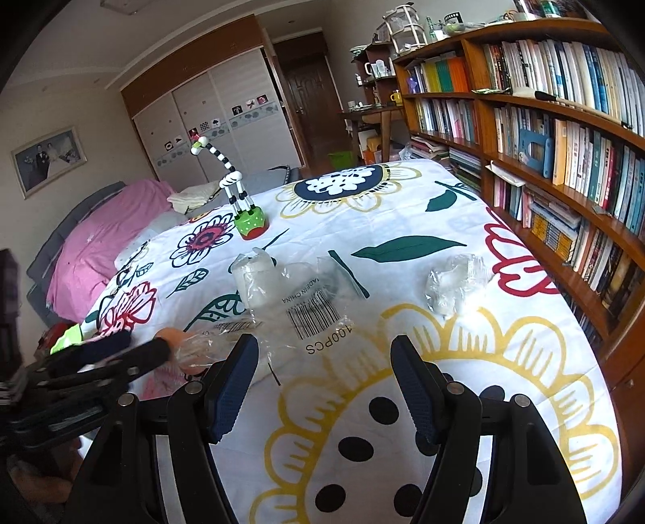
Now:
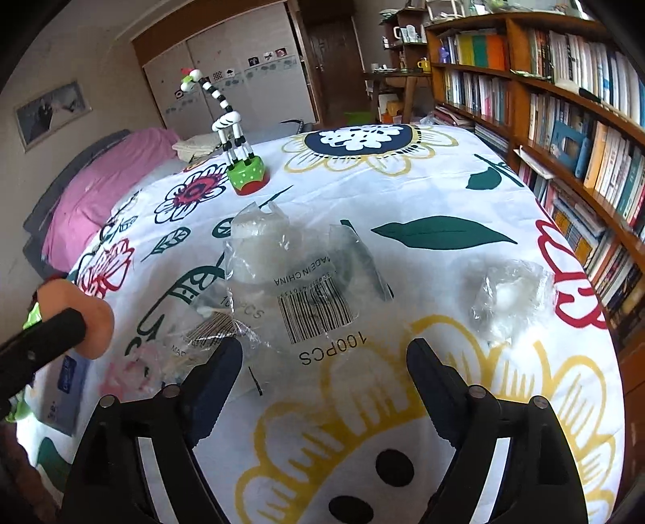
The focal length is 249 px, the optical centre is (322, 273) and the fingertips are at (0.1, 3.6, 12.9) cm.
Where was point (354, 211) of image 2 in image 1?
[337, 243]
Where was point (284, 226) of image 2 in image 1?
[284, 261]
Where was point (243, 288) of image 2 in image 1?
[259, 307]
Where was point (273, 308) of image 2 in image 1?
[283, 318]
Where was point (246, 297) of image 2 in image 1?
[263, 313]
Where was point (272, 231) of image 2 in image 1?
[276, 265]
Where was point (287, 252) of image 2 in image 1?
[289, 279]
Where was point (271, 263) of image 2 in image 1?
[279, 288]
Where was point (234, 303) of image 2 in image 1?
[254, 318]
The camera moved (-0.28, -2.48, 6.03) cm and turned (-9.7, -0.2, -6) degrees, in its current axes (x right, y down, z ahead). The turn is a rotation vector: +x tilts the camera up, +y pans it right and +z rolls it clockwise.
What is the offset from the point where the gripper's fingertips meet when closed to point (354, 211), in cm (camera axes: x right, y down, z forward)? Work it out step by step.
Same point in image 1: (337, 243)
Lens distortion: too large to triangulate
Depth by eye: about 20.5 cm
Right of the camera: about 2.6 cm
Down from the camera: about -5.3 cm
From the fingertips = (right, down, depth) - fingertips = (2.6, -5.3, 20.5) - (0.1, 3.6, 12.9) = (2.5, -8.9, 7.6) cm
Between the fingers? no
